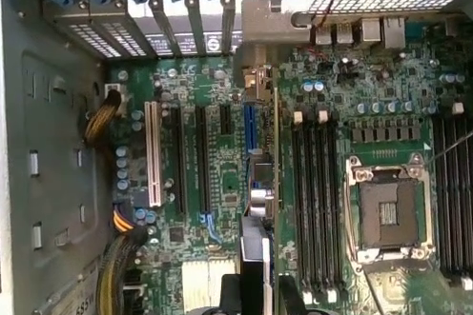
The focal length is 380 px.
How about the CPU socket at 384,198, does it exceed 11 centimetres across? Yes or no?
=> no
